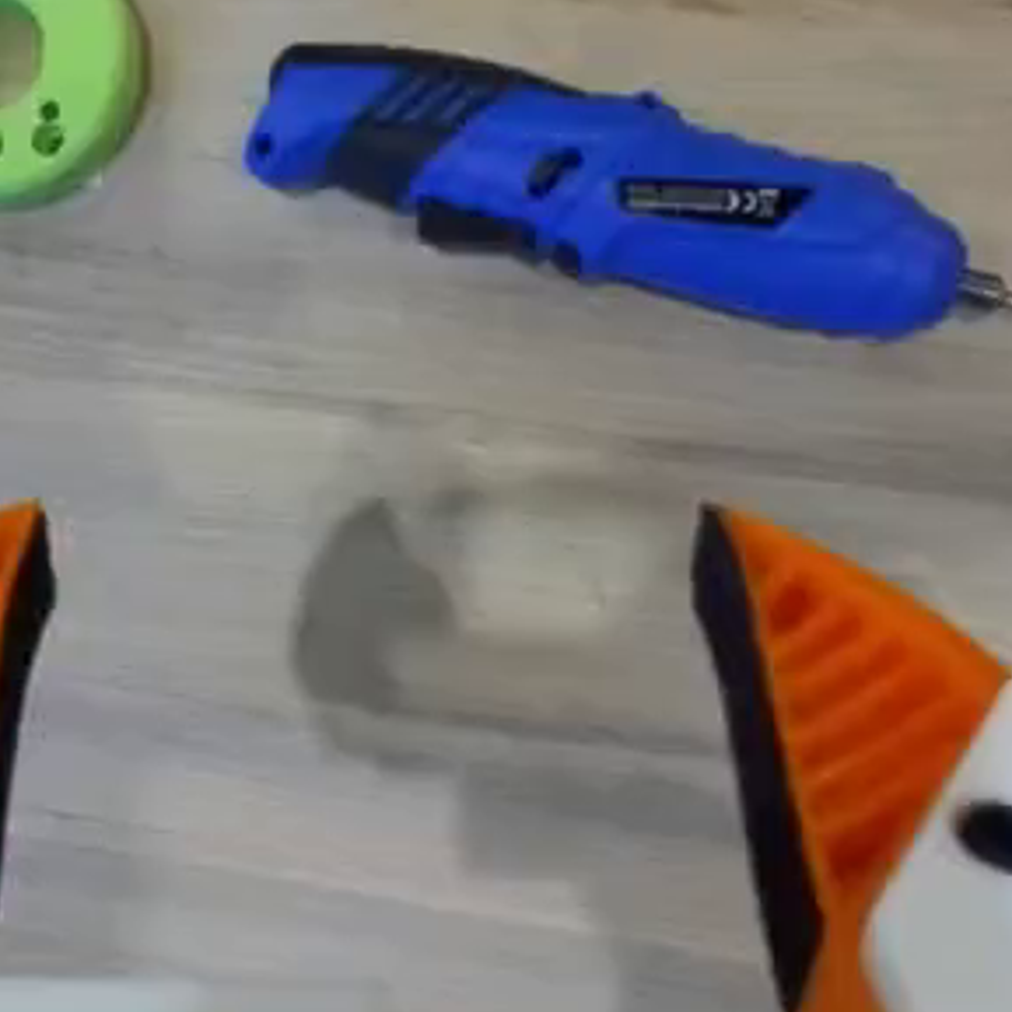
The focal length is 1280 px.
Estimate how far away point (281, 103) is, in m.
0.369
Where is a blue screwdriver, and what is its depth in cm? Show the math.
Pixel: (544, 173)
Opposite edges: (262, 107), (996, 274)
Size in pixels = √((996 − 262)² + (274 − 107)²) = 753 px
Actual size ≈ 22.1 cm
Depth = focal length × actual size ÷ size in pixels = 1280 × 22.1 ÷ 753 = 37.6 cm
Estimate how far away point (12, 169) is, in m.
0.390
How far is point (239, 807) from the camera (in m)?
0.401
